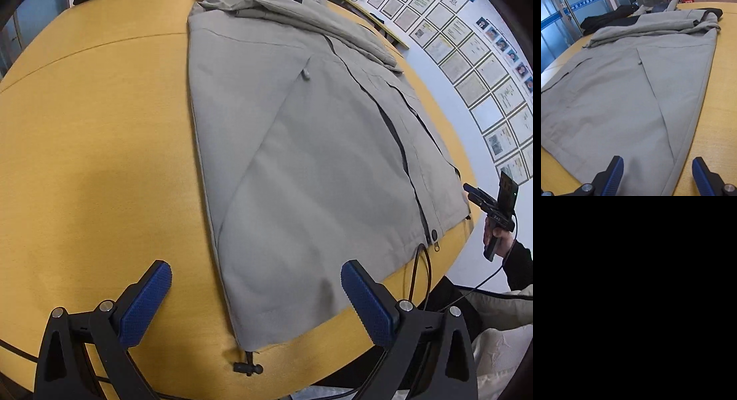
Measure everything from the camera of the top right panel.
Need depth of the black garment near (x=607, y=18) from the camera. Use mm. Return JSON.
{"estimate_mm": 887}
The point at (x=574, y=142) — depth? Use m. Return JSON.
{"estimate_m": 0.201}
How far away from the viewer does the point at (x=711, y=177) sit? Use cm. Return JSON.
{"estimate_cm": 7.4}
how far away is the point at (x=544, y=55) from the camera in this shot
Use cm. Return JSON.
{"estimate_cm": 155.4}
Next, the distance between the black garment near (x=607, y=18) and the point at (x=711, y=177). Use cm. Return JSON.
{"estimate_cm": 104.9}
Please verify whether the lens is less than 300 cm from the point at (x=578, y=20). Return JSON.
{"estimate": true}
